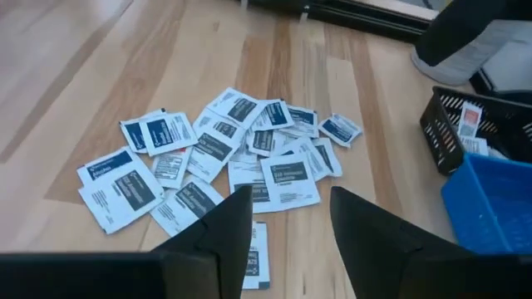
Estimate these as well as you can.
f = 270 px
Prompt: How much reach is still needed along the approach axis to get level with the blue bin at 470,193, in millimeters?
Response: Around 137 millimeters to go.

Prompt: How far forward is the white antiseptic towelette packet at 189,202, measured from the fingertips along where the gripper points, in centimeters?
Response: Looks like 11.8 centimeters.

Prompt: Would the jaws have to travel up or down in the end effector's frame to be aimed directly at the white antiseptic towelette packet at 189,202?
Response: Go down.

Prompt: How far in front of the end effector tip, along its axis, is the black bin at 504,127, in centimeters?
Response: Close to 27.3 centimeters.

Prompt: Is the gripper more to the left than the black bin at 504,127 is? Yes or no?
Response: Yes.

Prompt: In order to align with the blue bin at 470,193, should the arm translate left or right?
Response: Pretty sure it's right.

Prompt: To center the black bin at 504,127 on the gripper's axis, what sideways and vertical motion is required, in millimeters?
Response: Move the gripper 329 millimeters right and 48 millimeters down.

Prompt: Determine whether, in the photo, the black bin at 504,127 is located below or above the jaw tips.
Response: The black bin at 504,127 appears above the jaw tips in the photo.

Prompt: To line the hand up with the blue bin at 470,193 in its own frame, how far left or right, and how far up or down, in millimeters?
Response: To center the blue bin at 470,193 on the tool axis, the gripper moves 191 millimeters right and 78 millimeters down.

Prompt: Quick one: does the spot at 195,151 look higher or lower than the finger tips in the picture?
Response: The spot at 195,151 is higher in the picture.

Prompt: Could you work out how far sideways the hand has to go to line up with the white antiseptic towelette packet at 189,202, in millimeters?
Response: About 81 millimeters left.

